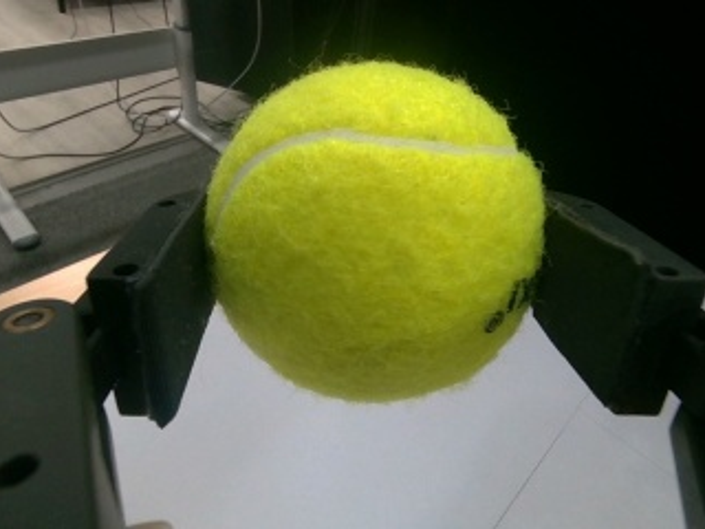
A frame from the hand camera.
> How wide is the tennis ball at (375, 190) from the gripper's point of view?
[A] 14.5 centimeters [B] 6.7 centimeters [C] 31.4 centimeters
[B]
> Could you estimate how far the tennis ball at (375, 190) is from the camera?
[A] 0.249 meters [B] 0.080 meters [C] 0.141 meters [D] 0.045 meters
[B]
